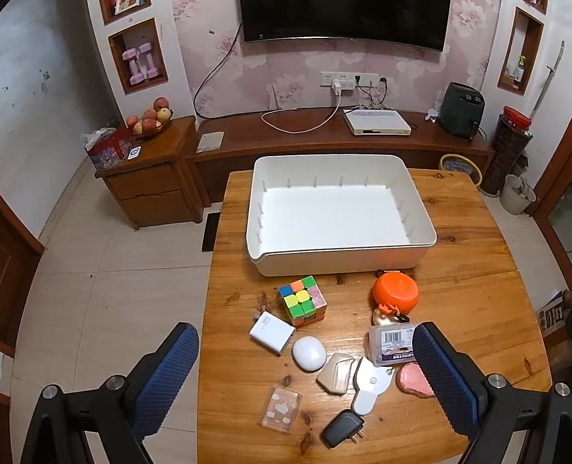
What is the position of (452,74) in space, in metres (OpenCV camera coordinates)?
(0.989, -0.997, 1.200)

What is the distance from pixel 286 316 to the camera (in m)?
0.414

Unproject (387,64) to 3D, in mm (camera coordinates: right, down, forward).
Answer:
(548, -956, 1217)

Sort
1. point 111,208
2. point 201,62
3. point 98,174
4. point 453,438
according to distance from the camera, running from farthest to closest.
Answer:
point 111,208, point 201,62, point 98,174, point 453,438

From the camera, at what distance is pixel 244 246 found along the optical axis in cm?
50.6

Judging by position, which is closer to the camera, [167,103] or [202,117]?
[167,103]

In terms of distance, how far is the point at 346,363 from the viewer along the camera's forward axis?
0.338m

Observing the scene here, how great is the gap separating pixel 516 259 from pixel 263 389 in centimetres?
157.9

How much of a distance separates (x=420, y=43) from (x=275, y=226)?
4.419ft

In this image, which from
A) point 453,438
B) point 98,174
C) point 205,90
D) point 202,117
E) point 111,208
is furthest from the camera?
point 111,208

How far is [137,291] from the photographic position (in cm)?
119.2

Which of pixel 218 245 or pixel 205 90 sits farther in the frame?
pixel 205 90

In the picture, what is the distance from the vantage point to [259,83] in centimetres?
132.5

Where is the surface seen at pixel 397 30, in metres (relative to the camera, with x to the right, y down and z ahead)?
(0.544, -1.056, 0.999)

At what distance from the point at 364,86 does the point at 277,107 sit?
52.3cm

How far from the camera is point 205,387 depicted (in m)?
0.344

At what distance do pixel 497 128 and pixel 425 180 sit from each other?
48.49 inches

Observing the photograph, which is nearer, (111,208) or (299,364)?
(299,364)

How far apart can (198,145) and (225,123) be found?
0.228 metres

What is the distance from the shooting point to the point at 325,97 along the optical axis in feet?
4.617

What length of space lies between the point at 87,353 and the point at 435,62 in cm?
246.7

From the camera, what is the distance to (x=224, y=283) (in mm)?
459

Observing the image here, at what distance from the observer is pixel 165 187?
4.029 ft
